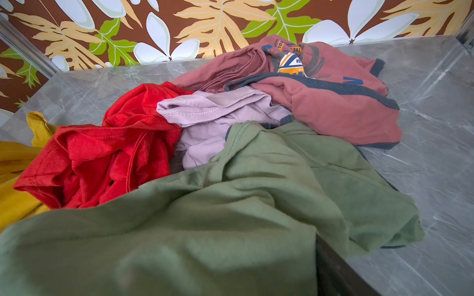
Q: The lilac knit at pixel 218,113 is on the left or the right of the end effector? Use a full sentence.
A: With respect to the fingers, the lilac knit at pixel 218,113 is located on the left.
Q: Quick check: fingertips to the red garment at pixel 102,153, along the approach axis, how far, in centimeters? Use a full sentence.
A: The gripper's remaining advance to be level with the red garment at pixel 102,153 is 10.7 cm.
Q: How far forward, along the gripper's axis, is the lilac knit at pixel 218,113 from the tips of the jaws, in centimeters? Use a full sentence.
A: Projected onto the approach axis, the distance from the fingertips to the lilac knit at pixel 218,113 comes to 16.2 cm.
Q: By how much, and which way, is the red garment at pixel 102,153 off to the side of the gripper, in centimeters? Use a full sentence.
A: To be in line with the red garment at pixel 102,153, the fingertips should slide 15.1 cm to the left.
